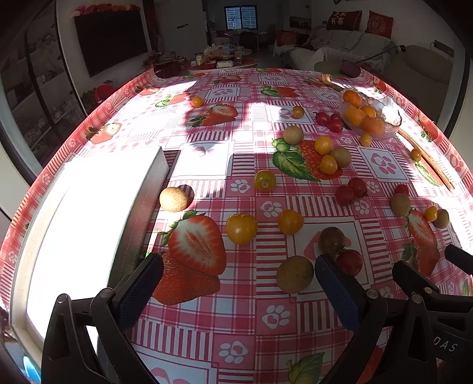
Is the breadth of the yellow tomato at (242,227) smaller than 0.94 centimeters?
nope

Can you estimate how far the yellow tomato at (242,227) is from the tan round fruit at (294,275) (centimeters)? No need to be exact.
5 centimeters

